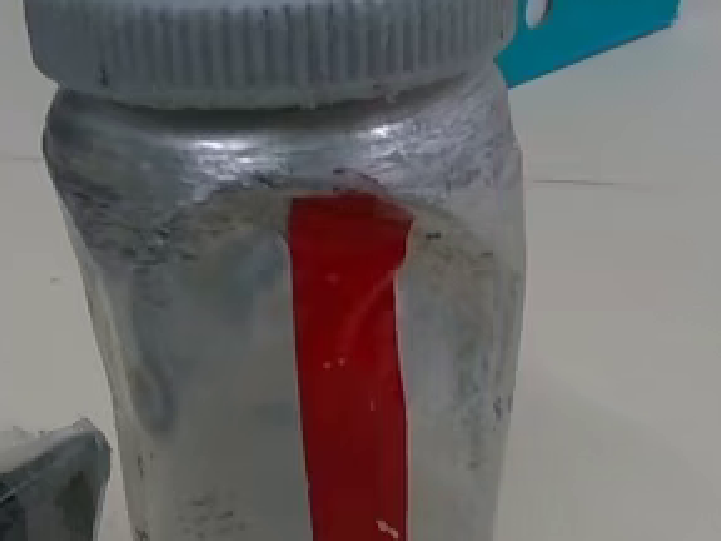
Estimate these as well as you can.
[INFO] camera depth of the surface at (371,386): 10.1 cm
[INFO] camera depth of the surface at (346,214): 9.2 cm
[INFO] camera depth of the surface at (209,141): 9.0 cm
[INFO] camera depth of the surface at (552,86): 40.1 cm
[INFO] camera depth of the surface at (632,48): 43.6 cm
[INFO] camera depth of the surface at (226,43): 8.6 cm
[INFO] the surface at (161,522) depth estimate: 11.5 cm
